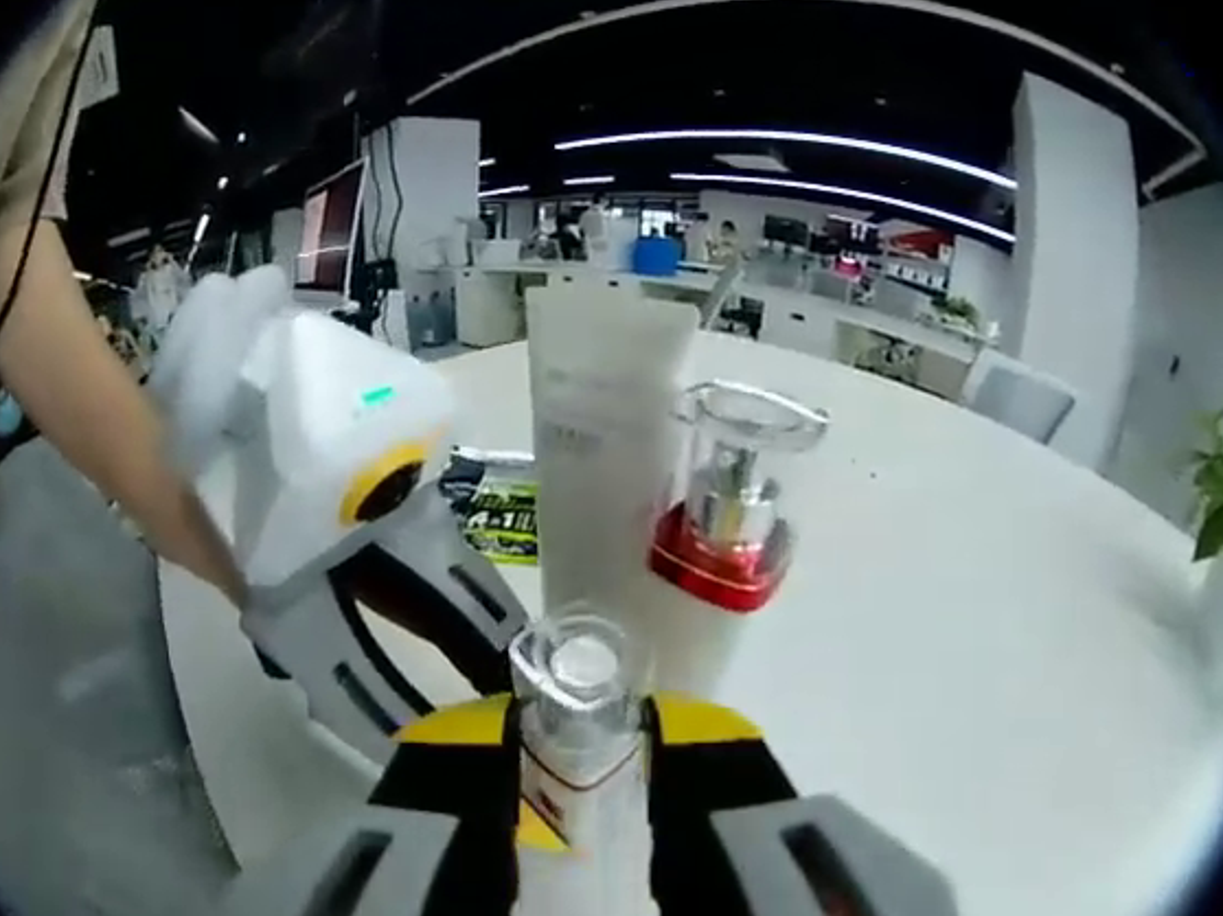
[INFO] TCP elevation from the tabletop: 8.9 cm
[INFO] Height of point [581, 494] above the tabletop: 12.4 cm
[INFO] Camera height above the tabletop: 20.3 cm
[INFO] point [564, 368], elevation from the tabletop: 16.3 cm
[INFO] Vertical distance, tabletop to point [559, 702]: 11.6 cm
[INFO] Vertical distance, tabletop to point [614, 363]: 16.8 cm
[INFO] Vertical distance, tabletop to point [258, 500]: 15.6 cm
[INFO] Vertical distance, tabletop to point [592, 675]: 12.0 cm
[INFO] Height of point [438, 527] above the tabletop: 10.7 cm
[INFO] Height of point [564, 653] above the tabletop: 12.0 cm
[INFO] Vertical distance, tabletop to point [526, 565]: 0.0 cm
